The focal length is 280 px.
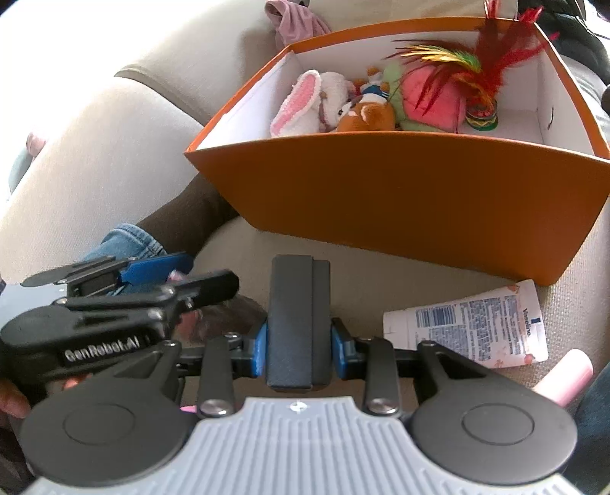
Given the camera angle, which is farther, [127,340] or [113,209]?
[113,209]

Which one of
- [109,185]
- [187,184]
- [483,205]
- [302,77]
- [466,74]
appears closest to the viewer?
[483,205]

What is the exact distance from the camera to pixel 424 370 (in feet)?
0.242

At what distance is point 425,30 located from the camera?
199 millimetres

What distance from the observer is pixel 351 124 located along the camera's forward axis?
241mm

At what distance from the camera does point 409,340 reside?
0.155 m

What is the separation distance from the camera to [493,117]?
0.212m

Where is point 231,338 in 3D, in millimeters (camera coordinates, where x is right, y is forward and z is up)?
(-26, 98, -30)

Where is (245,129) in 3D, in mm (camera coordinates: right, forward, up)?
(-59, 268, 129)

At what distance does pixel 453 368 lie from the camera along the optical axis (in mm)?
71

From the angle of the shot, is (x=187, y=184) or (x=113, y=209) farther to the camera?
(x=187, y=184)

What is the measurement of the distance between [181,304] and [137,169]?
326 millimetres

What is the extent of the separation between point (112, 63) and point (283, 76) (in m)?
0.357

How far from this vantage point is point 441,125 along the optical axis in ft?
0.757

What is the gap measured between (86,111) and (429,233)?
1.624 ft

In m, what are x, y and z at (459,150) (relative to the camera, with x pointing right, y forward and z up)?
(0.066, 0.102, 0.044)

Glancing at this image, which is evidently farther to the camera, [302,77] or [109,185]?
[109,185]

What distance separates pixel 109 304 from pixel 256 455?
0.096m

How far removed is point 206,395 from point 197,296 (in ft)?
0.283

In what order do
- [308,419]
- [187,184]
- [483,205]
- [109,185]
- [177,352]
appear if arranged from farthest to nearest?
1. [187,184]
2. [109,185]
3. [483,205]
4. [177,352]
5. [308,419]

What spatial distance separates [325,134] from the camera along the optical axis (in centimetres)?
13.4

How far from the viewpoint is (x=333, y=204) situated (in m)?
0.191

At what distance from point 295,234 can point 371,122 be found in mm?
127
